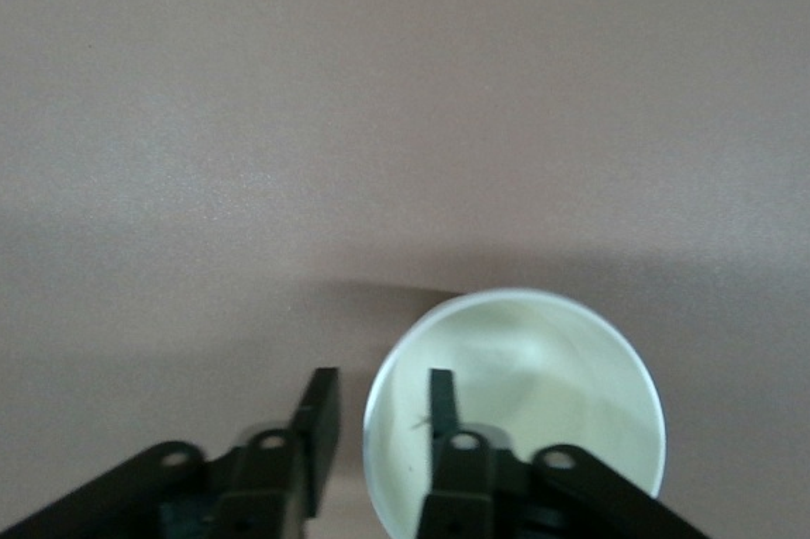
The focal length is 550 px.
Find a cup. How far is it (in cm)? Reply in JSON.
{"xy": [544, 369], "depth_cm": 20.3}
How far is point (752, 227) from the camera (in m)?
0.227
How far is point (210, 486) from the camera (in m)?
0.111
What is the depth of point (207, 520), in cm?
10.6
